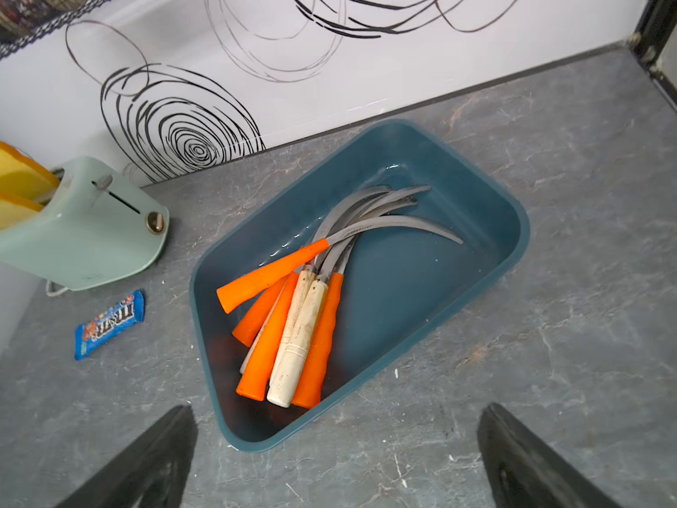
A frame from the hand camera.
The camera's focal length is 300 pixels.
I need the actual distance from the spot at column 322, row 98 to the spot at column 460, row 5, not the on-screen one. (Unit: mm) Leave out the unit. 237
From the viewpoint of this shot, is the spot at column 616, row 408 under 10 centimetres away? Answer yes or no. no
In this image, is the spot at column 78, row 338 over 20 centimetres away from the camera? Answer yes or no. yes
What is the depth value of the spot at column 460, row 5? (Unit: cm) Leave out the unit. 40.2
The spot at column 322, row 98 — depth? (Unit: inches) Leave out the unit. 20.6
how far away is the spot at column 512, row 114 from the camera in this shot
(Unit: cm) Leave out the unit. 41.4
